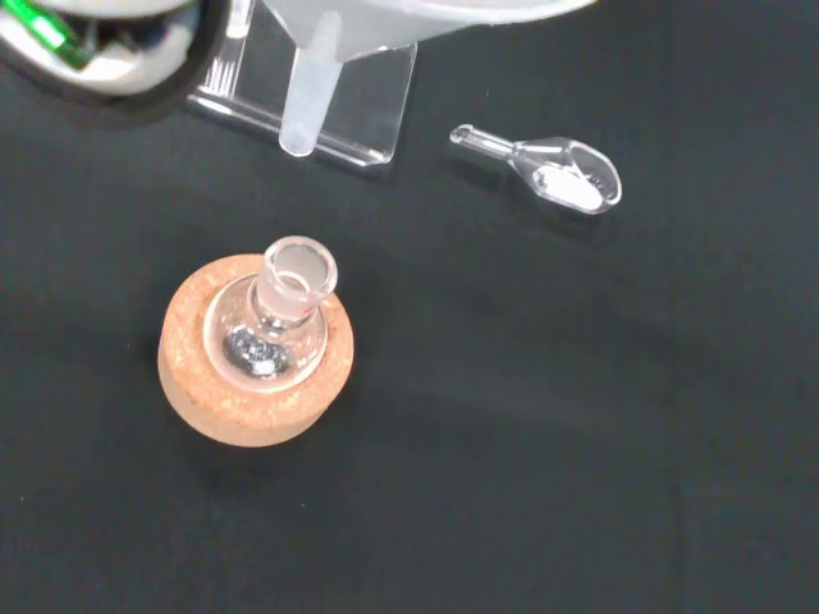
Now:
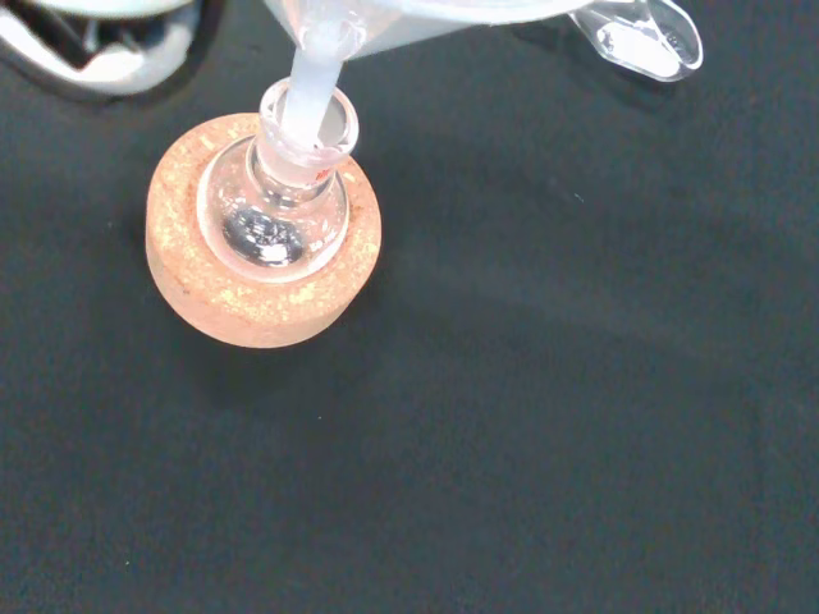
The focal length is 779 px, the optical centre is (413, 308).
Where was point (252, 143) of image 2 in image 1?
[253, 284]
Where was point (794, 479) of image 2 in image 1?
[713, 551]
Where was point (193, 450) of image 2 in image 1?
[197, 535]
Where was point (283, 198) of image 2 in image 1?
[274, 325]
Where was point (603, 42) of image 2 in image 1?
[538, 182]
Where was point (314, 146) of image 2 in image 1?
[302, 290]
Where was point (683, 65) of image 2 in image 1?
[605, 201]
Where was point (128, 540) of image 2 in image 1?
[143, 612]
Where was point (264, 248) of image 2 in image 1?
[256, 364]
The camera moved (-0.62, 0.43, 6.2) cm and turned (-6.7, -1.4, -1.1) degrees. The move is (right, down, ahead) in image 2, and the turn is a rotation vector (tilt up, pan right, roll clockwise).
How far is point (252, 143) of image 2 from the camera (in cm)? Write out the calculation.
Same point in image 1: (253, 284)
Lens distortion: small
With the camera's turn undone = (253, 284) rotated by (6.7, 1.4, 1.1) degrees = (273, 189)
Parallax in y = 189 - 143 = 46 px
Pixels from centre = 189 - 308 = -119 px
Depth = (focal length × move down - pixels from centre × move ahead) / parallax = (779 × 0.43 - (-119) × 6.2) / 46 = (334.97 - (-737.8)) / 46 = 1072.77 / 46 = 23.3 cm
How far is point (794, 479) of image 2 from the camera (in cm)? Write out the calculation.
Same point in image 1: (713, 551)
Lens distortion: small
With the camera's turn undone = (713, 551) rotated by (6.7, 1.4, 1.1) degrees = (722, 462)
Parallax in x = 722 - 794 = -72 px
Pixels from centre = 722 - 413 = 309 px
Depth = (focal length × move right - pixels from centre × move ahead) / parallax = (779 × (-0.62) - 309 × 6.2) / (-72) = (-482.98 - 1915.8) / (-72) = -2398.78 / (-72) = 33.3 cm
